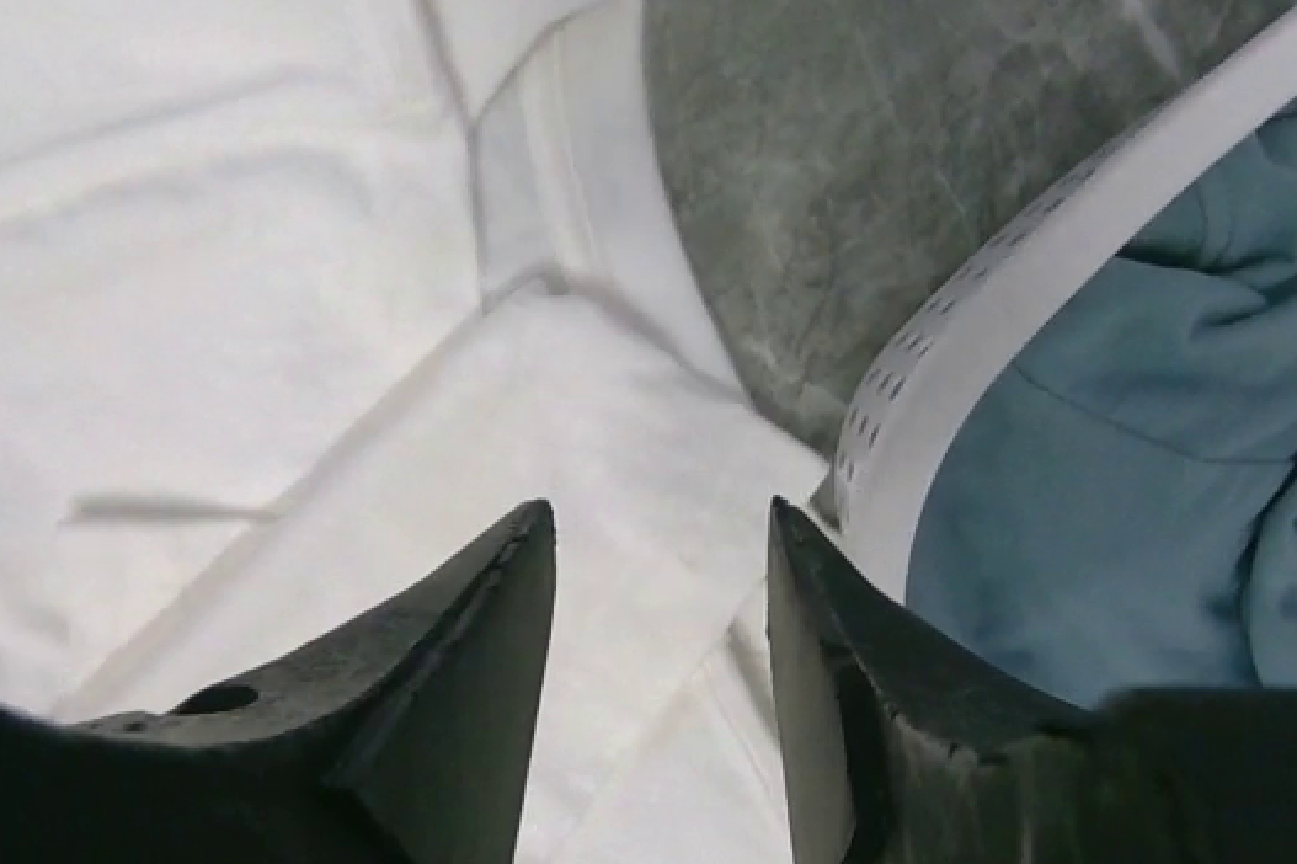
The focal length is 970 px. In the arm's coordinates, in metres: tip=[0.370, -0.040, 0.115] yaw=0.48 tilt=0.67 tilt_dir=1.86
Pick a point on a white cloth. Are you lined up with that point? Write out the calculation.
White cloth: pixel (274, 94)
Spot straight below the gripper: (617, 394)
Offset right in the picture ≈ -0.076 m
Offset up in the picture ≈ 0.073 m
Picture right, in the arm's axes = (cos(yaw), sin(yaw)) = (cos(0.48), sin(0.48)) = (0.887, 0.462)
Picture up, in the arm's axes = (-sin(yaw), cos(yaw)) = (-0.462, 0.887)
Move = offset right · picture right + offset up · picture up = -0.076 · (0.887, 0.462) + 0.073 · (-0.462, 0.887) = (-0.101, 0.030) m
Goal = tip + move = (0.370, -0.040) + (-0.101, 0.030) = (0.269, -0.010) m
Distance to move = √((-0.101)² + 0.030²) = 0.105 m
Lined up (within 0.02 m)? 0.105 ≥ 0.02, so no
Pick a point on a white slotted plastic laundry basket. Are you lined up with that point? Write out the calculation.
White slotted plastic laundry basket: pixel (931, 375)
Spot straight below the gripper: (617, 394)
Offset right in the picture ≈ 0.050 m
Offset up in the picture ≈ 0.019 m
Picture right, in the arm's axes = (cos(yaw), sin(yaw)) = (cos(0.48), sin(0.48)) = (0.887, 0.462)
Picture up, in the arm's axes = (-sin(yaw), cos(yaw)) = (-0.462, 0.887)
Move = offset right · picture right + offset up · picture up = 0.050 · (0.887, 0.462) + 0.019 · (-0.462, 0.887) = (0.036, 0.040) m
Goal = tip + move = (0.370, -0.040) + (0.036, 0.040) = (0.406, 0.000) m
Distance to move = √(0.036² + 0.040²) = 0.054 m
Lined up (within 0.02 m)? 0.054 ≥ 0.02, so no
